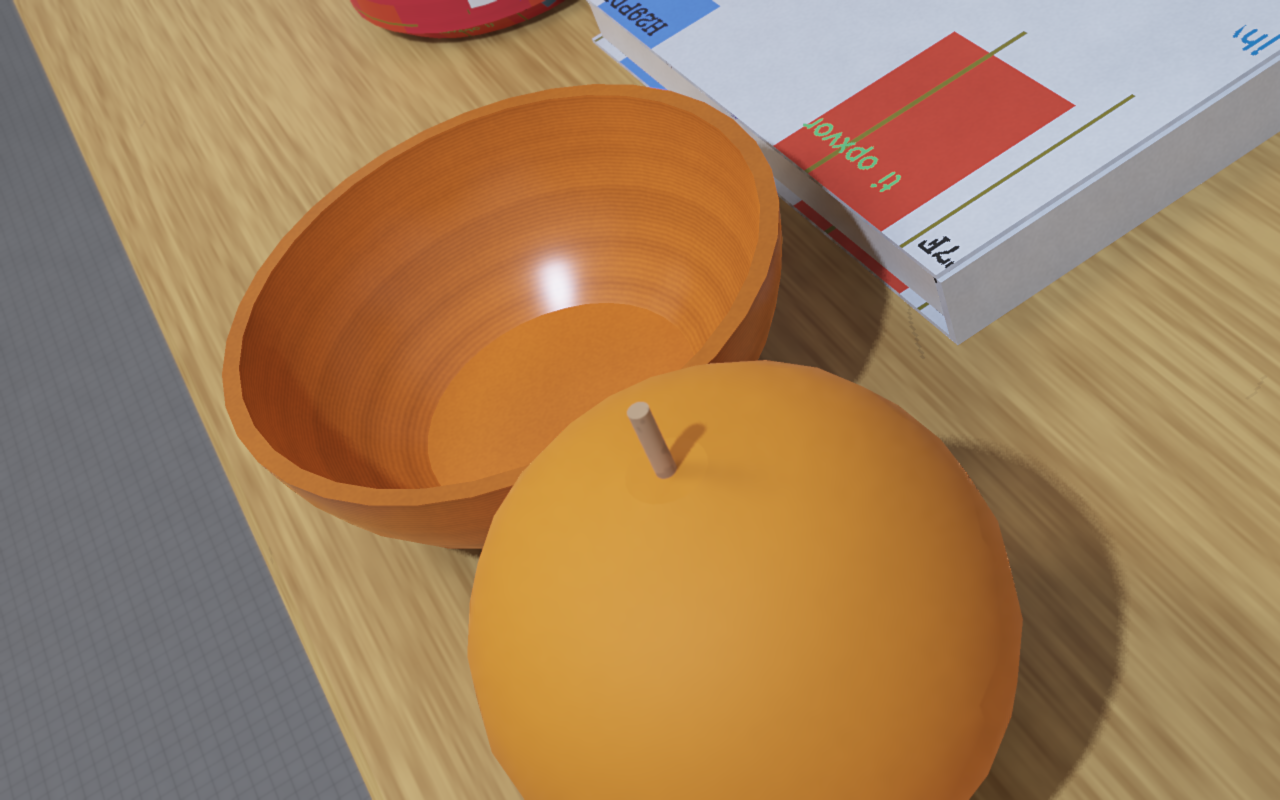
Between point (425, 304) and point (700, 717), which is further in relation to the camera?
point (425, 304)

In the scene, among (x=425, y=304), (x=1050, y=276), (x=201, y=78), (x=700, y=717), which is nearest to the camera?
(x=700, y=717)

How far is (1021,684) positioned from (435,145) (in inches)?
5.58

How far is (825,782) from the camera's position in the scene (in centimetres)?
18.3

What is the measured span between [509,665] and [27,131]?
2386mm

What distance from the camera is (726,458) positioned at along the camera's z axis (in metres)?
0.191

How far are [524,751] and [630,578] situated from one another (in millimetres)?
26

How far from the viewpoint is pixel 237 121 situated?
0.401 m

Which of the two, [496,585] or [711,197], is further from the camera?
[711,197]

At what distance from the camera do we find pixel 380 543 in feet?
0.952

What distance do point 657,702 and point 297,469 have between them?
92 millimetres

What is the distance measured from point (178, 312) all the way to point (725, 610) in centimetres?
20.7

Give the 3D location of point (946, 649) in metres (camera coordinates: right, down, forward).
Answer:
(0.033, 0.027, 0.187)

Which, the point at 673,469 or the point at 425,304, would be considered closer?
the point at 673,469

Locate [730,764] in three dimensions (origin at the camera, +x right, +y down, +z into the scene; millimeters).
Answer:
(10, 39, 182)

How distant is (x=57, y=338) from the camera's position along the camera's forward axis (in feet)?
6.622

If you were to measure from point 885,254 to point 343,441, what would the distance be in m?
0.097

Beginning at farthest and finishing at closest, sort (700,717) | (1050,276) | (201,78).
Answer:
1. (201,78)
2. (1050,276)
3. (700,717)

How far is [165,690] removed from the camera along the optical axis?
157.2cm

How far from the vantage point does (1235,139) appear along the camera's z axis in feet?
0.933

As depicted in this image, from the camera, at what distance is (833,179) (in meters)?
0.293

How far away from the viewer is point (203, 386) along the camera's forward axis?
33.6 cm

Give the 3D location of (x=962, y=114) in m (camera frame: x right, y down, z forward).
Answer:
(0.055, -0.049, 0.294)
